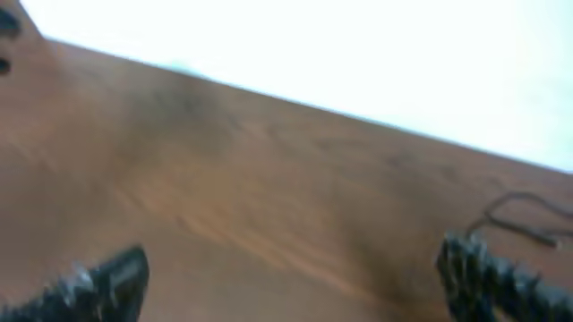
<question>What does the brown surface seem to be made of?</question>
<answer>Wood</answer>
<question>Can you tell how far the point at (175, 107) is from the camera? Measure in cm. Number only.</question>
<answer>61.0</answer>
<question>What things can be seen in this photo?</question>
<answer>A brown tabletop, a thin dark cable, a bright white background, dark gripper tips and a dark object at the left edge</answer>
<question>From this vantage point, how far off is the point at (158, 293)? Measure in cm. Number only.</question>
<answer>36.9</answer>
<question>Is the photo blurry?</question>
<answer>Yes, the photo is blurry.</answer>
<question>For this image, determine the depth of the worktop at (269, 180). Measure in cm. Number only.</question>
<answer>48.8</answer>
